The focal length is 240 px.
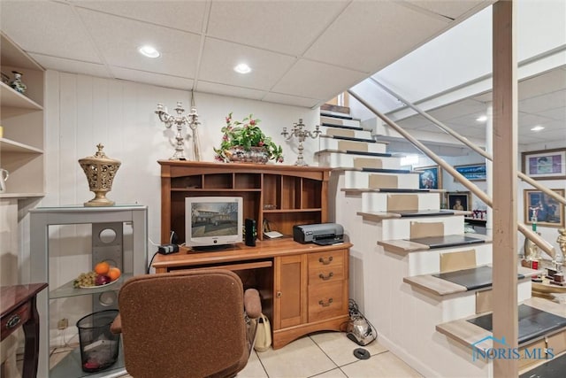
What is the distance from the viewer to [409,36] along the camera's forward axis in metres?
1.61

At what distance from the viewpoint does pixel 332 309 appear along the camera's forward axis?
2191 millimetres

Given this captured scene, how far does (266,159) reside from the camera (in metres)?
2.38

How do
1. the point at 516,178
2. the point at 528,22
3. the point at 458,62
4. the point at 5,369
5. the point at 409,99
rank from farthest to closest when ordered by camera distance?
the point at 409,99 → the point at 458,62 → the point at 528,22 → the point at 5,369 → the point at 516,178

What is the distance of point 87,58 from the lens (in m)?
1.82

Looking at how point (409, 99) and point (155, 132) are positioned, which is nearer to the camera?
point (155, 132)

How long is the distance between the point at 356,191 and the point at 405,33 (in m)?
1.29

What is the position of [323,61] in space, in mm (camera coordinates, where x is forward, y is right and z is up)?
(1902, 322, 1018)

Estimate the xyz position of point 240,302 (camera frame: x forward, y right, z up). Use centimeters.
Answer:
(108, -19, -51)

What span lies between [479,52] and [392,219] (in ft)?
6.56

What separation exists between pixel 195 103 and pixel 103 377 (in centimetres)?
234

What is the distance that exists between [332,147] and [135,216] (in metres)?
2.18

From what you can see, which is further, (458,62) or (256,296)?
(458,62)

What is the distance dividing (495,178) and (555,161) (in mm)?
5525

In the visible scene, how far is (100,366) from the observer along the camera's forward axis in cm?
172

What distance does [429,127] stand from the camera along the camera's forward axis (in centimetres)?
375

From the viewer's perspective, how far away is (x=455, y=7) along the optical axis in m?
1.35

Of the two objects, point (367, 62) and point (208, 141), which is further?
point (208, 141)

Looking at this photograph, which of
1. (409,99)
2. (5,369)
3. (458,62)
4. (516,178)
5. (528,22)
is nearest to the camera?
(516,178)

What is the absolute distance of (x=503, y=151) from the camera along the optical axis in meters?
1.20

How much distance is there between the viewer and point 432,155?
2.38 metres

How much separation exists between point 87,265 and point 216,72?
2.00 metres

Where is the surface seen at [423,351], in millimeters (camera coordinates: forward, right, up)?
(1705, 1004, -1160)
